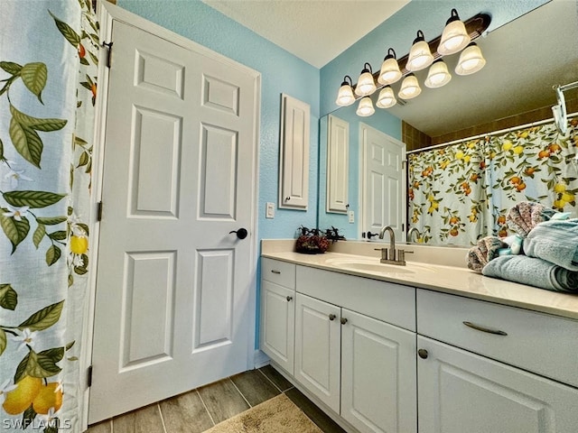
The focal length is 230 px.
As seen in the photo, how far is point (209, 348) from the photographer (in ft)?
4.67

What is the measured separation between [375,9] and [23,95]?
1.91 meters

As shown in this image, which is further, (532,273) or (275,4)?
(275,4)

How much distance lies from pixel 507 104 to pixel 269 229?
4.94 feet

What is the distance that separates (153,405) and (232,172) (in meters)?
1.39

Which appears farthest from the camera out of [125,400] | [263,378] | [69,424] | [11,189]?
[263,378]

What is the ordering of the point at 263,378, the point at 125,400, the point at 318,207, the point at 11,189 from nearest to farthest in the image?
the point at 11,189 → the point at 125,400 → the point at 263,378 → the point at 318,207

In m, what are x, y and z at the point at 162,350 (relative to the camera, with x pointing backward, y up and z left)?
(-1.28, -0.74, 0.70)

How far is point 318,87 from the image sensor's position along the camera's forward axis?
2117 mm

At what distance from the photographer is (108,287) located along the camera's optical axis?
1156mm

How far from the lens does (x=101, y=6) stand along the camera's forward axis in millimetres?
1146

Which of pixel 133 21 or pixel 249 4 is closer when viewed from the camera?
pixel 133 21

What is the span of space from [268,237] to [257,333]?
26.7 inches

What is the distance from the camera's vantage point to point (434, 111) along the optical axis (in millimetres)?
1403

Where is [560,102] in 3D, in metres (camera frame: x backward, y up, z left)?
(-0.99, 0.49, -1.16)

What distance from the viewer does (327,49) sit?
1.89 meters

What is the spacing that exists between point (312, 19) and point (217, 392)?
250 centimetres

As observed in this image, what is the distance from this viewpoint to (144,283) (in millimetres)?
1243

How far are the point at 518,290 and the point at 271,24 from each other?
2049mm

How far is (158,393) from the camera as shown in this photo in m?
1.26

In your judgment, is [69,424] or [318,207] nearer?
[69,424]

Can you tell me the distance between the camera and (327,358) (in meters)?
1.12

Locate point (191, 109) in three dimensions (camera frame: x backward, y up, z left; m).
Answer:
(-1.41, 0.65, 0.59)
